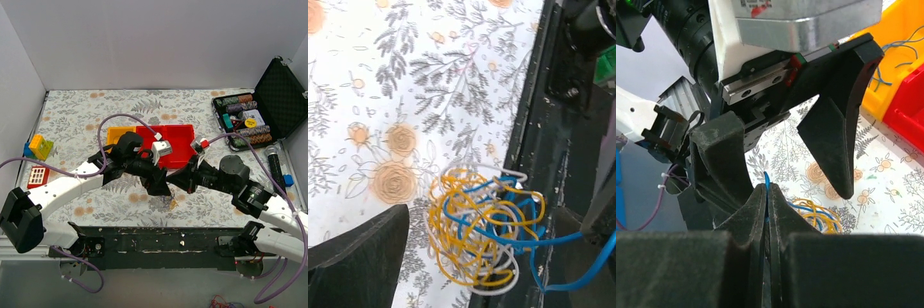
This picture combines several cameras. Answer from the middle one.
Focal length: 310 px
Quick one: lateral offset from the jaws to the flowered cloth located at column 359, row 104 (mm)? 115mm left
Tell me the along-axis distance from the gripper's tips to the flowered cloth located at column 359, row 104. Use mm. 147mm
